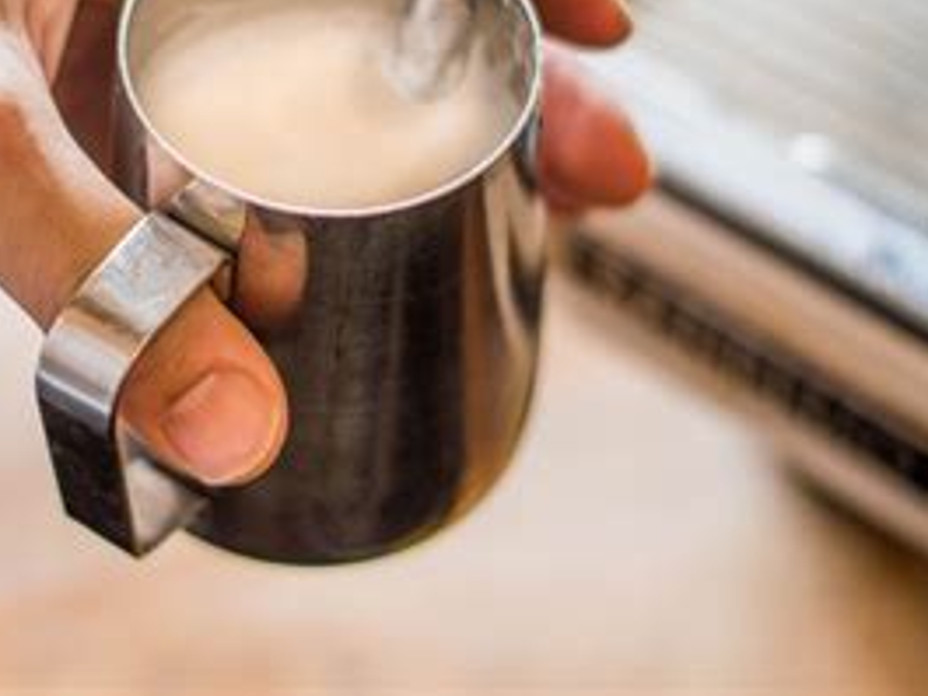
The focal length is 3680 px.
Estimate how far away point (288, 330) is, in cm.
59.4
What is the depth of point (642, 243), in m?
0.756
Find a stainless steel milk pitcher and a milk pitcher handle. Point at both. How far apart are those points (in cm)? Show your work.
Stainless steel milk pitcher: pixel (313, 278), depth ≈ 58.5 cm
Milk pitcher handle: pixel (106, 365), depth ≈ 56.3 cm
Gap across the image ≈ 3.4 cm
Depth gap = 58.5 - 56.3 = 2.2 cm
Straight-line distance = √(gap across the image² + depth gap²) = √(3.4² + 2.2²) = 4.0 cm
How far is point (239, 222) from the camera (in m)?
0.580
